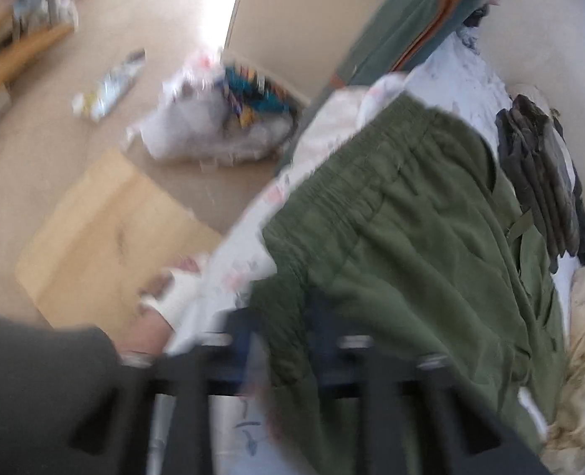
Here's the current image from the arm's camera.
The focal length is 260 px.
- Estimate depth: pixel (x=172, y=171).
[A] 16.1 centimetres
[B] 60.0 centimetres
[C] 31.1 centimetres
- [B]
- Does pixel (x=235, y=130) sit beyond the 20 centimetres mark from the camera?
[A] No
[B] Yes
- [B]
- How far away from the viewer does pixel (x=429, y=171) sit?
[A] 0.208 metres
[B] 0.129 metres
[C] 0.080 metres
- [A]
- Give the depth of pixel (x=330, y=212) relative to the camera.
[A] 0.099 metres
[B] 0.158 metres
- [B]
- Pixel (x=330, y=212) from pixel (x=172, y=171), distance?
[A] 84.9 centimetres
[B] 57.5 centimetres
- [B]
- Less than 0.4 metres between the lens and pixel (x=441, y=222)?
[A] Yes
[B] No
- [A]
